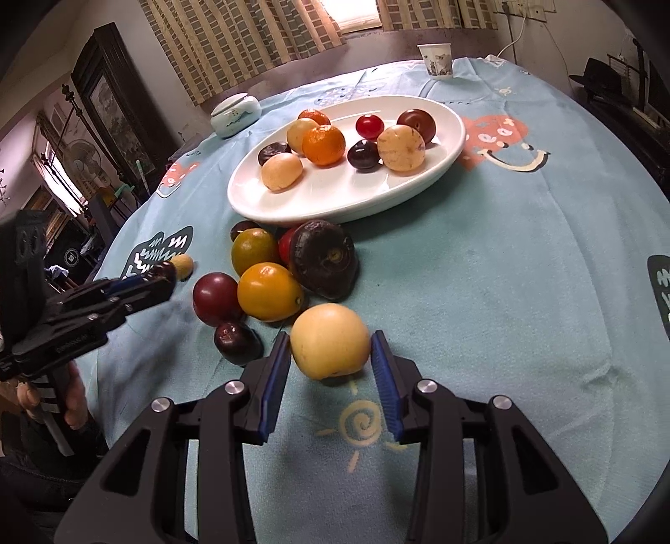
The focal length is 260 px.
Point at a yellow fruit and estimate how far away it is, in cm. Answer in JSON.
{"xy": [330, 341], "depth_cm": 10.2}
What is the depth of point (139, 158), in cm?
126.2
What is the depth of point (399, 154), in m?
0.190
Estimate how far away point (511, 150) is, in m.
0.192
